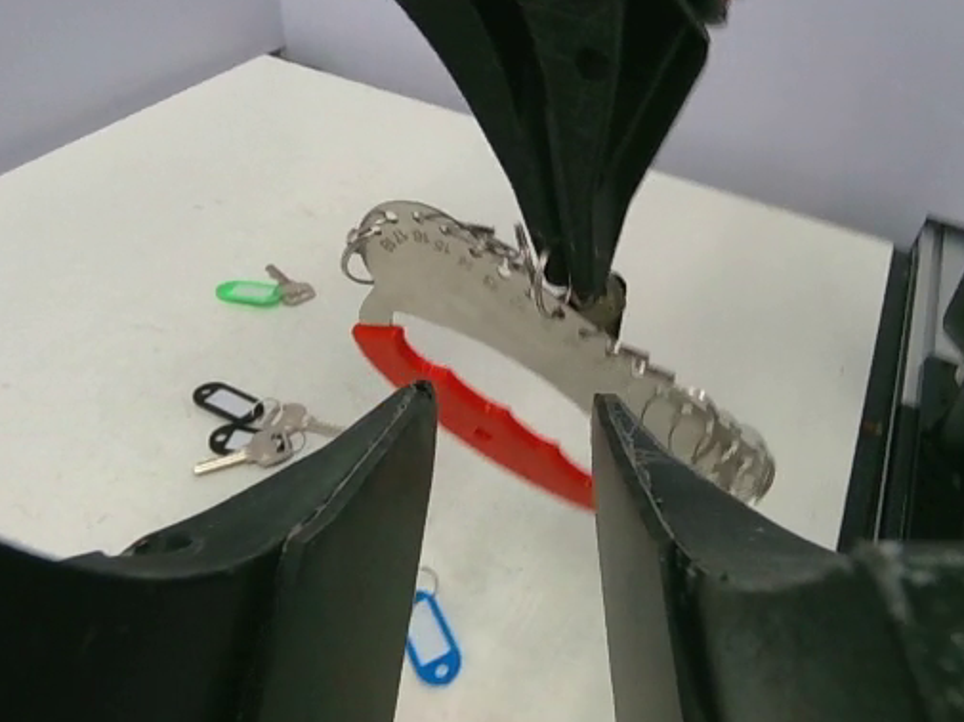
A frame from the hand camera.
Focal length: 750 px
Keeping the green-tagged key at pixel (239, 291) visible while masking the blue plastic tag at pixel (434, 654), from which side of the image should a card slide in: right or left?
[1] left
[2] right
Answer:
[2] right
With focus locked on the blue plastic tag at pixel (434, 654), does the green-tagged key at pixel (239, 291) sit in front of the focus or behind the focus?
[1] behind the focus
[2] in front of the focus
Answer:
[1] behind the focus
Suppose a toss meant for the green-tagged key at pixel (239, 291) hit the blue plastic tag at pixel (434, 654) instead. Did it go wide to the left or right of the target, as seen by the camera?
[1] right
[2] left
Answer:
[1] right
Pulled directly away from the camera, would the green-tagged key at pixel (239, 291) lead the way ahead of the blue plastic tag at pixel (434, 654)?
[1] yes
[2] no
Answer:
[1] yes
